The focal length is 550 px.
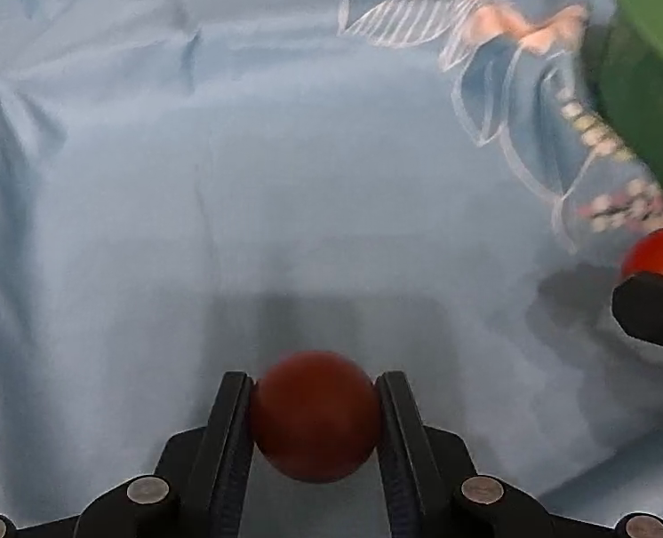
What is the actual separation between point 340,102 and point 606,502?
22.6 cm

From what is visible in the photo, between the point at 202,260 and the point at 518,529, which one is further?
the point at 202,260

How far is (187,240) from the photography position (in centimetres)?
22.1

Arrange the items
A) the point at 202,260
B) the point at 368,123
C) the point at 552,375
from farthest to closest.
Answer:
the point at 368,123, the point at 202,260, the point at 552,375

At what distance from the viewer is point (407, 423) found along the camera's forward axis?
0.10m

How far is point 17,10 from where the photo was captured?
0.32 m

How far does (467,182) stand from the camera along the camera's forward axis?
25.4 centimetres

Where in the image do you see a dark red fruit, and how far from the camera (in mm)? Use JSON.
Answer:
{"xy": [315, 416], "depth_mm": 103}

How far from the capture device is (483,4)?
0.30 m

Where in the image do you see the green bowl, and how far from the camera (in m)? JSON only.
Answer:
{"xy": [660, 101], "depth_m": 0.229}

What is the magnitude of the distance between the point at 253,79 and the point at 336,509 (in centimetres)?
21.6

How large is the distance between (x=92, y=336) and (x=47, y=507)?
0.224ft

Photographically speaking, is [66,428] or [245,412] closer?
[245,412]

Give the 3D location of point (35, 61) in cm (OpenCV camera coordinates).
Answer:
(-15.5, -10.8, 24.2)

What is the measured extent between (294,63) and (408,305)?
0.15m

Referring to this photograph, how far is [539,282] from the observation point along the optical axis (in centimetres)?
22.1

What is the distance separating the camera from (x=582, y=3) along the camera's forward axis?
1.148 ft

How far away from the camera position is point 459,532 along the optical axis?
0.07 meters

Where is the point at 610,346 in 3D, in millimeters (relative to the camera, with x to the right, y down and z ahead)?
(113, 32, 201)
